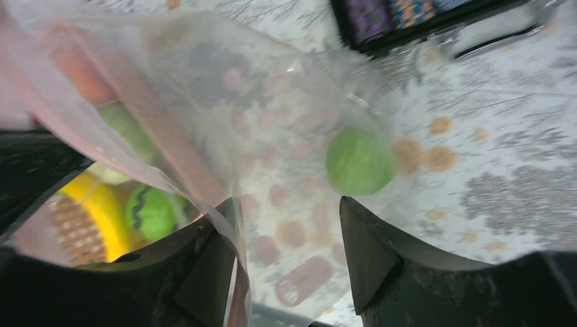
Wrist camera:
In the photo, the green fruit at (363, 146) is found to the right of the gripper.
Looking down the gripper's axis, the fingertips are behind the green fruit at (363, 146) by 0.158 metres.
